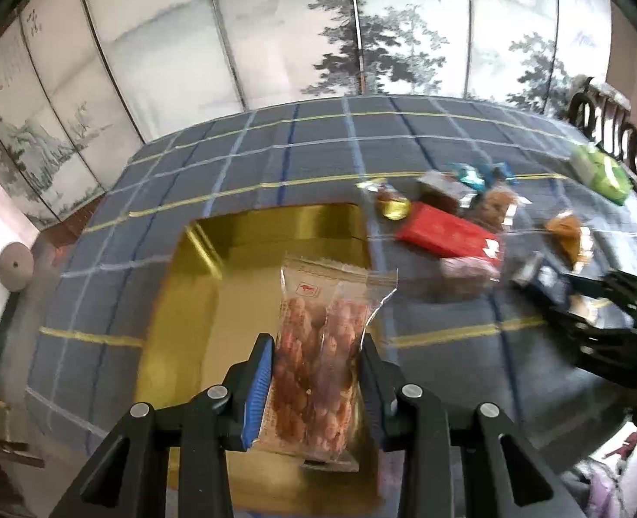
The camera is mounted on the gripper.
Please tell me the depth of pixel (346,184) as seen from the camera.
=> 325 millimeters.
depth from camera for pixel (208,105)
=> 919 millimeters.
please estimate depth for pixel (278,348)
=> 109 millimeters.
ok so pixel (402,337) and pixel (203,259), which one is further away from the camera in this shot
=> Pixel (203,259).
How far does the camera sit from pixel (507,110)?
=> 479 millimeters.
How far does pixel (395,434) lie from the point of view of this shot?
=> 60 millimeters.
